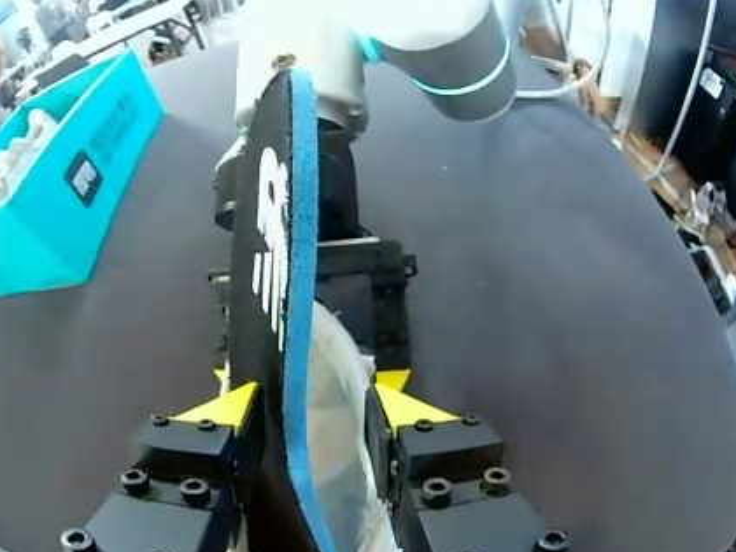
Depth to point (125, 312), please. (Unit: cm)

30.4cm

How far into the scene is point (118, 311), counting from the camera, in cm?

30.4cm

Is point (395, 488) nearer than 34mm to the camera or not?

no

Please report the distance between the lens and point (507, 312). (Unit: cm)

27.5cm

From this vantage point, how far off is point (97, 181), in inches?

13.8in

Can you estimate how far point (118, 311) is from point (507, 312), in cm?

35.3cm

